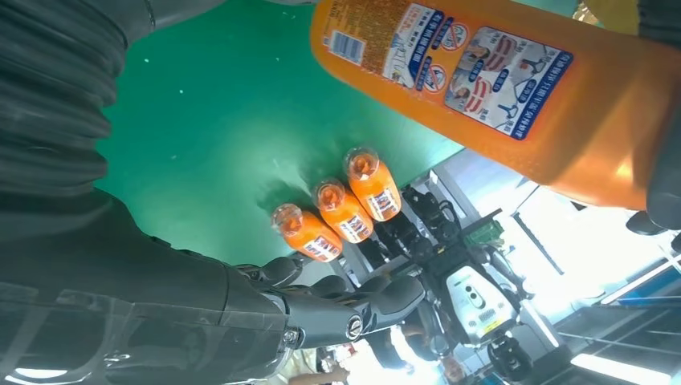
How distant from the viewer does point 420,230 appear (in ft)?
2.590

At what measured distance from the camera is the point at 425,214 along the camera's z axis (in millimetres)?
799

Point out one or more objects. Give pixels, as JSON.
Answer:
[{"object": "green tabletop", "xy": [209, 128]}]

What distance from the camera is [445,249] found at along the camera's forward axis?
2.540 feet
